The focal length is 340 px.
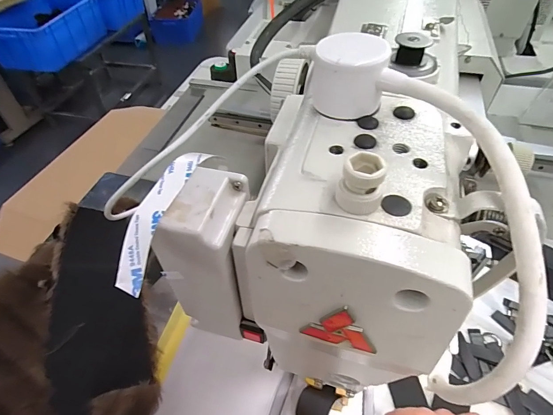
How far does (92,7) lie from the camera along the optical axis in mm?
1759

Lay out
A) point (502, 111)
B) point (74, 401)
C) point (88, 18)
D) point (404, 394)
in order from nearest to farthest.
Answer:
point (74, 401), point (404, 394), point (502, 111), point (88, 18)

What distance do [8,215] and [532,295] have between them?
2.319 ft

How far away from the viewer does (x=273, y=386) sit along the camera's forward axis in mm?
341

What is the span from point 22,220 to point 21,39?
1432 mm

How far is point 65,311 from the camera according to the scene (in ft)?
1.142

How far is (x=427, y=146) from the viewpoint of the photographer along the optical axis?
18.1cm

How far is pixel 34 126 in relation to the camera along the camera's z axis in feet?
6.903

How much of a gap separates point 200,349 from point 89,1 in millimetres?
2048

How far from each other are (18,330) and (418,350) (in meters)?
0.360

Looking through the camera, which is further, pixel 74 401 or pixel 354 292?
pixel 74 401

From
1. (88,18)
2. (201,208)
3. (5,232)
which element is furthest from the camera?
(88,18)

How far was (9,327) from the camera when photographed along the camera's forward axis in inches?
12.58

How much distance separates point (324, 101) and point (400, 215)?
8.2cm

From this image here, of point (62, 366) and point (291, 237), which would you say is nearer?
point (291, 237)

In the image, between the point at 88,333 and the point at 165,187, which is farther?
the point at 88,333

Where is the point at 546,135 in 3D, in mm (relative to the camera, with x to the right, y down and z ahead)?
(463, -124, 625)

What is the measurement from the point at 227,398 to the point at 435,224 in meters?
0.282

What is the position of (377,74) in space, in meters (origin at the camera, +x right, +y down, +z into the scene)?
(0.051, -0.068, 0.181)

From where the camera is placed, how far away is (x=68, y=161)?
2.182 ft

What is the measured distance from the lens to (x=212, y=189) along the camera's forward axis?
178 mm

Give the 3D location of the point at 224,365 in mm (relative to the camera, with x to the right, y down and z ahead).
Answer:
(-55, 163, 351)

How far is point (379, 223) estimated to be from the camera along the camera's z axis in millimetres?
147
